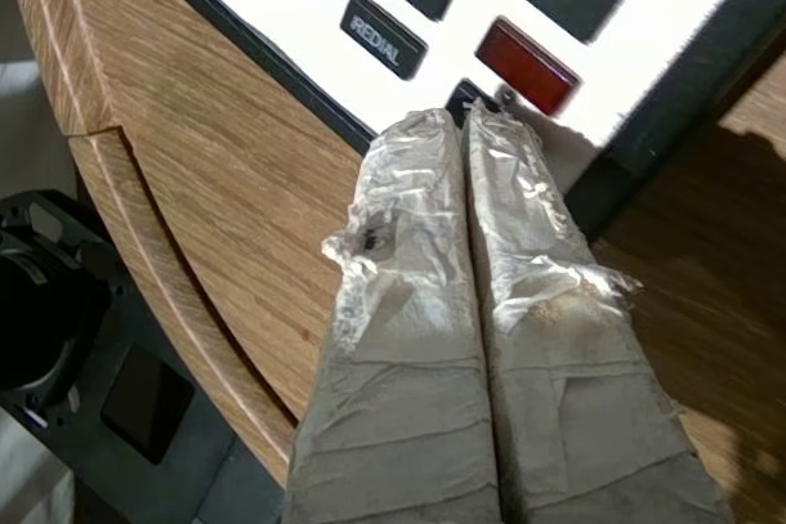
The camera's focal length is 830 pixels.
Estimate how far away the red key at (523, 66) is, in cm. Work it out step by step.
Actual size ≈ 1.5 cm
Edges: (485, 36), (566, 101)
Apparent size = √((566 − 485)² + (101 − 36)²) = 104 px
Distance from the camera = focal length × actual size ÷ apparent size = 830 × 1.5 ÷ 104 = 12.0 cm
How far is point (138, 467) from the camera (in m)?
0.51
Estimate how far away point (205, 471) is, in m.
0.49
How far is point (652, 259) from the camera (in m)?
0.15
